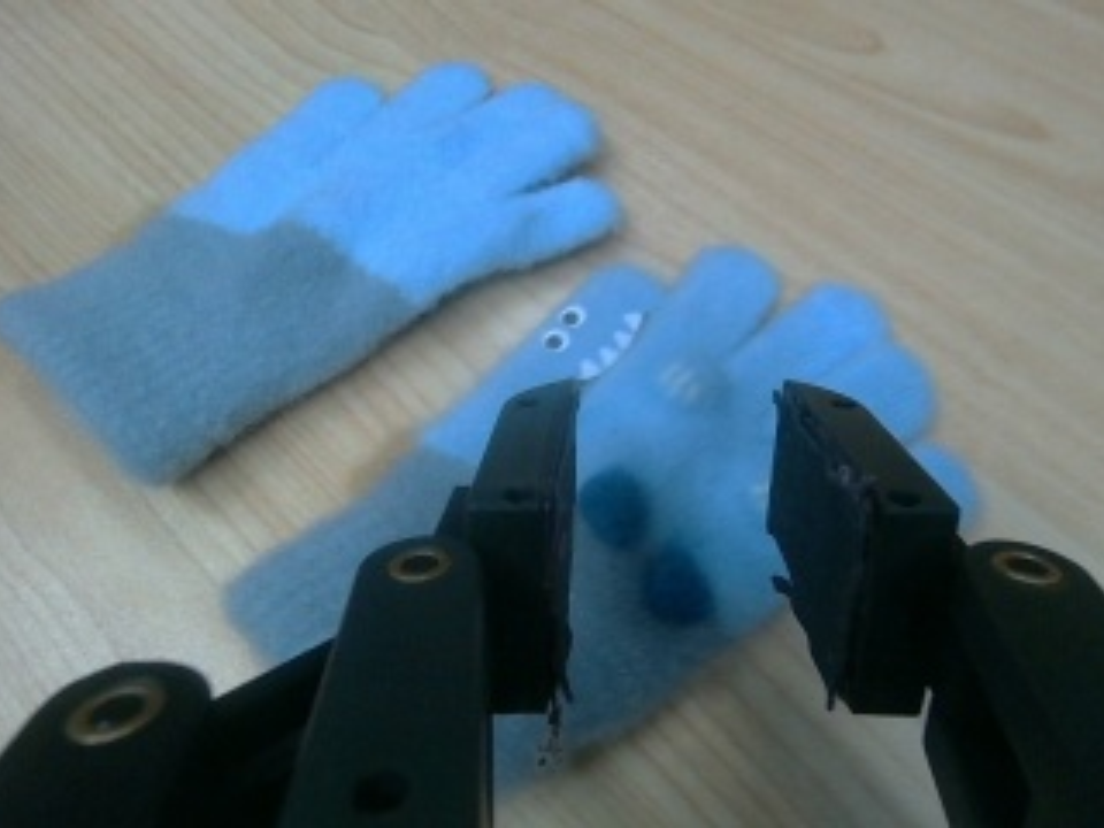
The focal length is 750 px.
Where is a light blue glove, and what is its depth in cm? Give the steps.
Pixel: (398, 198)
Endpoints: (56, 392), (569, 100)
Size in the image = sqrt((569 - 56)^2 + (392 - 100)^2) = 590 px
Actual size ≈ 12.9 cm
Depth = focal length * actual size / size in the image = 750 * 12.9 / 590 = 16.4 cm
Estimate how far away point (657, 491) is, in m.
0.137
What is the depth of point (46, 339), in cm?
14.5
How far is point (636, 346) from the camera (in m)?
0.157
